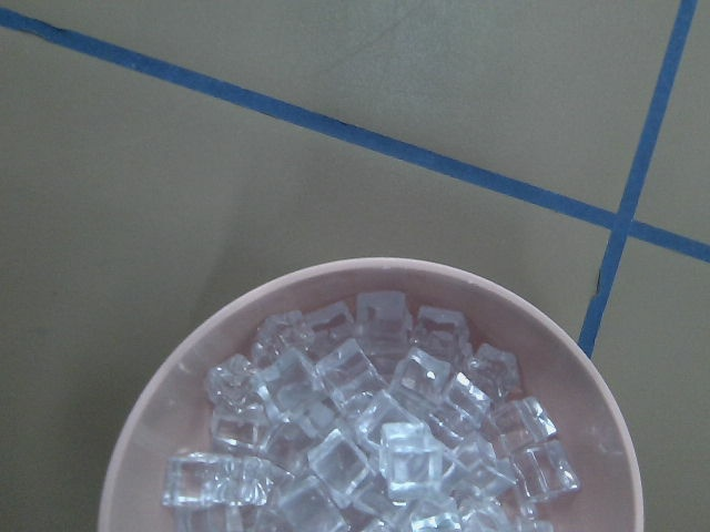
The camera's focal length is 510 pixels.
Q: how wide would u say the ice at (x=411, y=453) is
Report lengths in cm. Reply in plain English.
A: The real-world width of the ice at (x=411, y=453) is close to 2.5 cm.
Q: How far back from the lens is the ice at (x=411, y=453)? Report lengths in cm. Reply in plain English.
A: The ice at (x=411, y=453) is at a depth of 20.6 cm.
